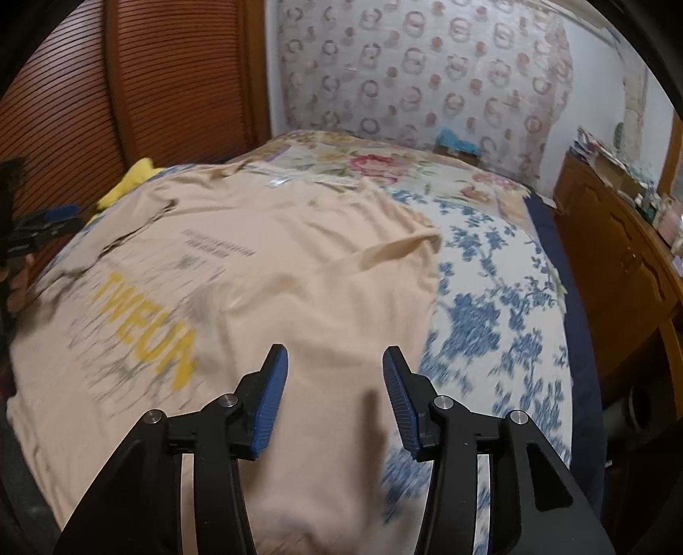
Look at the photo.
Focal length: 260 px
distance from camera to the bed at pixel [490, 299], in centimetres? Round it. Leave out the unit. 20
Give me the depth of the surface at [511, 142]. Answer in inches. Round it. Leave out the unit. 55
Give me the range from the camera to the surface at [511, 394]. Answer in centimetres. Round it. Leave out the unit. 14
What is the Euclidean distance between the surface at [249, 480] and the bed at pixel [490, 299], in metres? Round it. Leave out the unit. 0.23
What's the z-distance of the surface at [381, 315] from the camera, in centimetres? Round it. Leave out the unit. 19
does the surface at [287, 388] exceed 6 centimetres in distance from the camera yep
